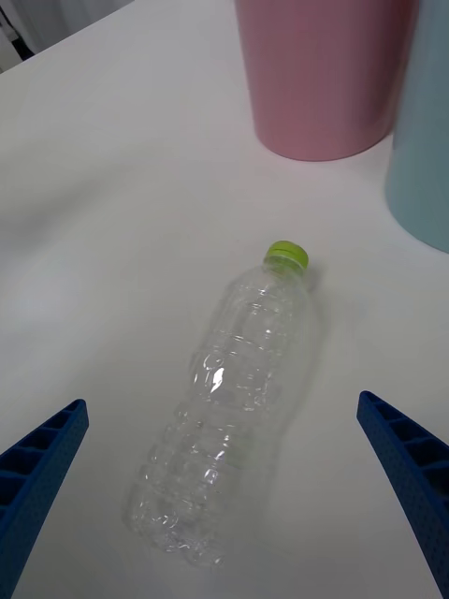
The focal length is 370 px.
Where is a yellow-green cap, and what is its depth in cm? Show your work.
Location: (290, 250)
Edge pixels: (269, 247), (307, 258)
Span in pixels = √((307 − 269)² + (258 − 247)²) = 40 px
Actual span ≈ 2.9 cm
Depth = focal length × actual span / span in pixels = 370 × 2.9 / 40 = 26.8 cm
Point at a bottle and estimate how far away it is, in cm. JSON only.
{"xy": [189, 491], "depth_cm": 18.9}
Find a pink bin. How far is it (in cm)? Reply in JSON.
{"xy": [309, 80], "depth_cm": 30.1}
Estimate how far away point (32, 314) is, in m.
0.34
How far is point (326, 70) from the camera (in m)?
0.29
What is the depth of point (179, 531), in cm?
18.1
